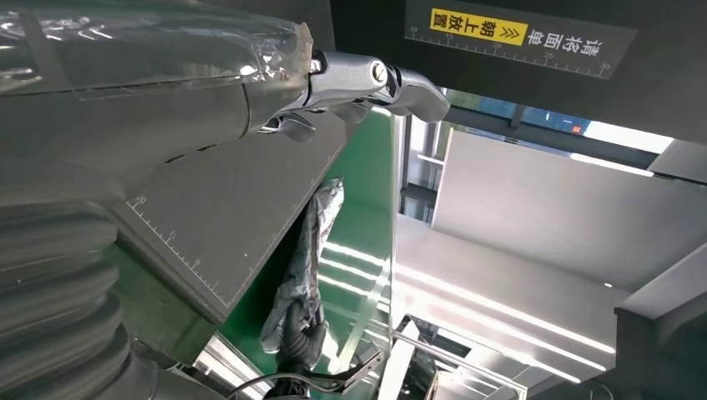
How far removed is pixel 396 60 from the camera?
43.0 centimetres

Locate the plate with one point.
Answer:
(233,209)

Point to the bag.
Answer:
[305, 275]
